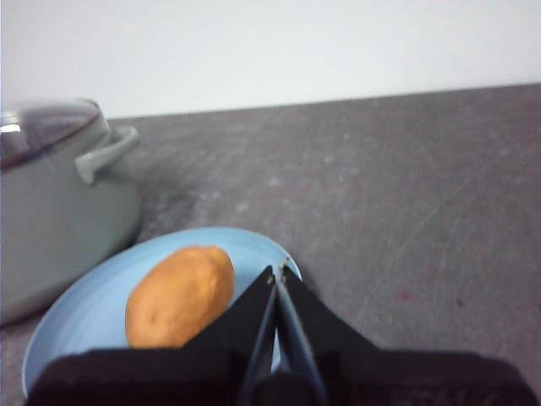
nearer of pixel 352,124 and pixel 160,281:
Pixel 160,281
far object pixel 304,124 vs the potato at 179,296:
Pixel 304,124
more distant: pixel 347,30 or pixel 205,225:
Pixel 347,30
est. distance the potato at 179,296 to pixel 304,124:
46.0 centimeters
